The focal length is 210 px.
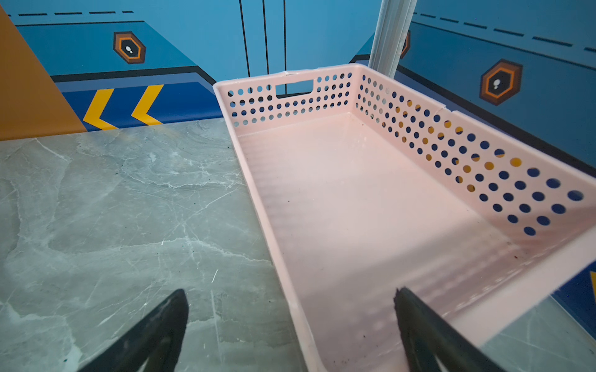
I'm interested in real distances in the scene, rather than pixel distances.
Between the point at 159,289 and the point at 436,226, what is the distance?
0.931ft

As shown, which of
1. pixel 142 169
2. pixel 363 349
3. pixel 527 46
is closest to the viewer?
pixel 363 349

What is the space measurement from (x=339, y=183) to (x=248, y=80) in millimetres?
194

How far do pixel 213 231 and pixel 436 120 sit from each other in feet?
0.975

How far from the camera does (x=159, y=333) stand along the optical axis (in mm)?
76

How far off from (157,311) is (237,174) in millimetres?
219

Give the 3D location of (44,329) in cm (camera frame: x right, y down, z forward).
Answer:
(-19.5, 11.0, 16.5)

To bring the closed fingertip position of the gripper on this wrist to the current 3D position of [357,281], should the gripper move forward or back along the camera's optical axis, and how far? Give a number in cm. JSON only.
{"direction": "forward", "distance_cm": 9.1}

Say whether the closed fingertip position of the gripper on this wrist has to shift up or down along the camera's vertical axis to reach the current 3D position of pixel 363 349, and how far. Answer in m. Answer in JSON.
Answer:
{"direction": "down", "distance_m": 0.065}

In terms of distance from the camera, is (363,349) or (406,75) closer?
(363,349)

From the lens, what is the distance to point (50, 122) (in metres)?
0.389

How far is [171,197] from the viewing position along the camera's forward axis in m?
0.262

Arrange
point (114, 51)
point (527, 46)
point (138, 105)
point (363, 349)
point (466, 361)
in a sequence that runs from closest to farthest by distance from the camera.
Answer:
point (466, 361) → point (363, 349) → point (527, 46) → point (114, 51) → point (138, 105)

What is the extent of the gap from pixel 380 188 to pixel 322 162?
85 millimetres

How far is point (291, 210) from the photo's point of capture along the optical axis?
0.794ft

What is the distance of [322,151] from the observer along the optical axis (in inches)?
12.68

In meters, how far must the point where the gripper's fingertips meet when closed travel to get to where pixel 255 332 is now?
0.095

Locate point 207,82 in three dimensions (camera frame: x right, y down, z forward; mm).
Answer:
(-162, -180, 405)

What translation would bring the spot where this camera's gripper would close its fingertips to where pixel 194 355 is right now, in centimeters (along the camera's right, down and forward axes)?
(-7.2, 6.9, 5.9)

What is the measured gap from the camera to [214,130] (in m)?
0.374

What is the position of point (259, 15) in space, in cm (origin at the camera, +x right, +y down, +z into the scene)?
(-5.4, -26.7, 35.9)

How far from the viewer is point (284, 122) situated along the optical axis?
0.371 metres

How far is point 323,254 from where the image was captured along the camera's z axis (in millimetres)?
204

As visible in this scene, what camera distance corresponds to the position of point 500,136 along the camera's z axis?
206 mm

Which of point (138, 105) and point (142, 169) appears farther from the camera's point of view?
point (138, 105)

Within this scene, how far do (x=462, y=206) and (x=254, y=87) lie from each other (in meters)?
0.312

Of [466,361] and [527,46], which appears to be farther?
[527,46]
